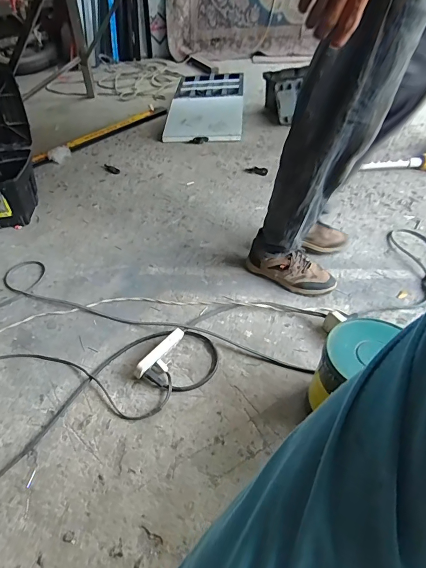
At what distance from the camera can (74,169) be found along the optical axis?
1622 mm

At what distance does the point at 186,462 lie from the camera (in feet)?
2.29

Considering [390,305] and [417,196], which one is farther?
[417,196]

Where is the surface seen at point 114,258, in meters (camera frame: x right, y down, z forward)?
(-0.334, -0.082, 1.171)

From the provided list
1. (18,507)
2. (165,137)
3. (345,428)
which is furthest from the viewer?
(165,137)

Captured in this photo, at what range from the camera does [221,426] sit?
0.76m

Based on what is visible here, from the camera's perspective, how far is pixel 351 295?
3.482 feet

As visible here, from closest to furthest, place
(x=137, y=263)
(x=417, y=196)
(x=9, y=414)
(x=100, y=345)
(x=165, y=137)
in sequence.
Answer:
(x=9, y=414)
(x=100, y=345)
(x=137, y=263)
(x=417, y=196)
(x=165, y=137)

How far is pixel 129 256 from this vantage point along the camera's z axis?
3.883 ft

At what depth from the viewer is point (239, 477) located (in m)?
0.69

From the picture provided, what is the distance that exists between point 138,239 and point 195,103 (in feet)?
3.52

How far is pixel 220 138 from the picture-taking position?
1792 mm

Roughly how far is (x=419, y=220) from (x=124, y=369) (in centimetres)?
109.2

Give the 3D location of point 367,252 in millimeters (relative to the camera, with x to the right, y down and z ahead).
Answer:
(459, -90, 1196)

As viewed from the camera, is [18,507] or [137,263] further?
[137,263]

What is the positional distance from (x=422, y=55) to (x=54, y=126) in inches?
74.28

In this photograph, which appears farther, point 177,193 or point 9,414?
point 177,193

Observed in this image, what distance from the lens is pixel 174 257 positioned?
1.18 meters

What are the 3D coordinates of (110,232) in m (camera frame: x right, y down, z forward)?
(-0.380, -0.183, 1.287)

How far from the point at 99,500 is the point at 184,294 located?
57.6cm

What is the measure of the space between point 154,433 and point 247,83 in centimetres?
238.0

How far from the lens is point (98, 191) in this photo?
1492 millimetres

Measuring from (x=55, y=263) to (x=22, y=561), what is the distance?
0.82m
